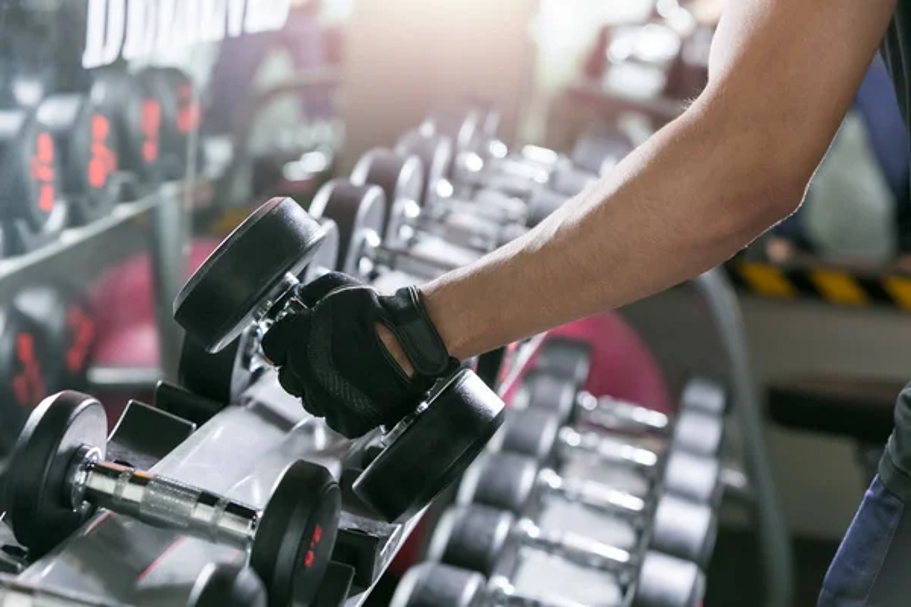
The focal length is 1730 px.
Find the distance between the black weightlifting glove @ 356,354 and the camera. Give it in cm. The depth is 130.2 centimetres.
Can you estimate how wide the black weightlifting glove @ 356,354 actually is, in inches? Maybe 4.4 inches.
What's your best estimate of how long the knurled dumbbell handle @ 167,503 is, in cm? close to 13.1 centimetres
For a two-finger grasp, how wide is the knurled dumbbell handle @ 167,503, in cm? Around 3.3 centimetres, I'd say.
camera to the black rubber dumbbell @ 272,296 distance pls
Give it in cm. Roughly 131.0 centimetres.
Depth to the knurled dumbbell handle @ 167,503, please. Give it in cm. I'd estimate 122.5 centimetres.
